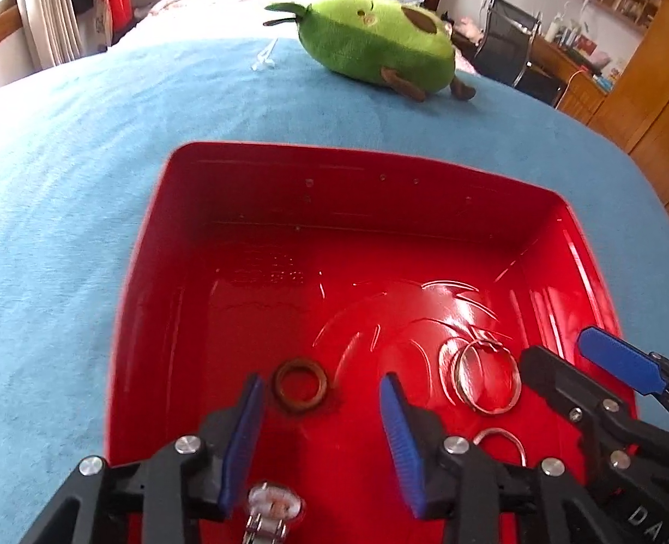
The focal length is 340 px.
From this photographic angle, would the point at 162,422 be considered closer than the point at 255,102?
Yes

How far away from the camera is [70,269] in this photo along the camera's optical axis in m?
0.168

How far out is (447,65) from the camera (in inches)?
12.01

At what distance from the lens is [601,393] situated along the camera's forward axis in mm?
83

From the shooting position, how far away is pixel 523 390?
0.605ft

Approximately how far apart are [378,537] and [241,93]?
0.366 metres

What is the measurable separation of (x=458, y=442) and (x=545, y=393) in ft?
0.201

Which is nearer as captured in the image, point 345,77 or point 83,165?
point 83,165

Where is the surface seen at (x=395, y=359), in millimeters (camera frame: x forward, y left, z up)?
(181, -34, -48)

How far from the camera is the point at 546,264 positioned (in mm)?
211

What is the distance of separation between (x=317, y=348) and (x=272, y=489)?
0.077 m

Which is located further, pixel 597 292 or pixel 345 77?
pixel 345 77

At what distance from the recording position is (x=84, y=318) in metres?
0.155

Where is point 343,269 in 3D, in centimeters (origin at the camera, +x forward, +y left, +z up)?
(20.5, -0.5, 0.2)

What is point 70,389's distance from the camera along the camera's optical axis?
0.437 feet

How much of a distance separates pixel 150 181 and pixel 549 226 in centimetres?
29.0

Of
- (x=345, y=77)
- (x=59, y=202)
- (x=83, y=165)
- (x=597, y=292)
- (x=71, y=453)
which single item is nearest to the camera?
(x=71, y=453)

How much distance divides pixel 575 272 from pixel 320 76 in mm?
314

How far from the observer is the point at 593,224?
11.86 inches

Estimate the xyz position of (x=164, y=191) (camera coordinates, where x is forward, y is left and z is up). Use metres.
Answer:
(0.140, 0.078, 0.039)

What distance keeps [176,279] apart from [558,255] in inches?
9.57

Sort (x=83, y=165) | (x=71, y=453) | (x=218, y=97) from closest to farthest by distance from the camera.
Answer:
(x=71, y=453) < (x=83, y=165) < (x=218, y=97)

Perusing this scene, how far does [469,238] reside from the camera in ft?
0.745
